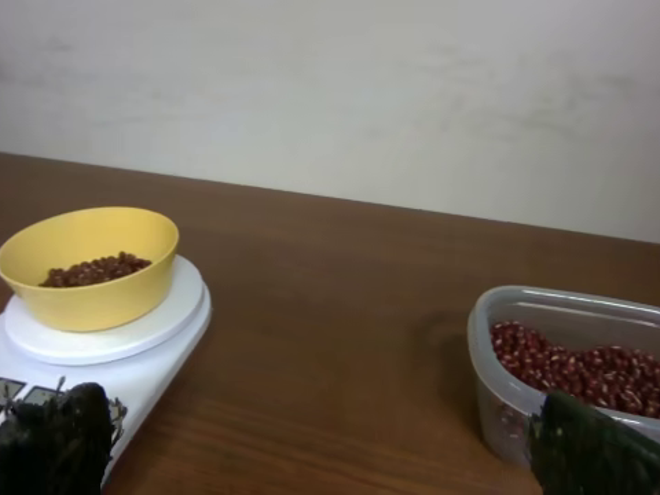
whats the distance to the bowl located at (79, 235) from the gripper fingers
34.1 cm

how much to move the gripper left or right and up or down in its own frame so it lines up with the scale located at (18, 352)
left 21.5 cm, then down 12.3 cm

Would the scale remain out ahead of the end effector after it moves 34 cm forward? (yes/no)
no

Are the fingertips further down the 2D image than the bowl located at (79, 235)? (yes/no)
yes

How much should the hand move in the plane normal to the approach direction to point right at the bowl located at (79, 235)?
left 20.6 cm, then down 7.2 cm

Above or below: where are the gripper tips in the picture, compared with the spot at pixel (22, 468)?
above

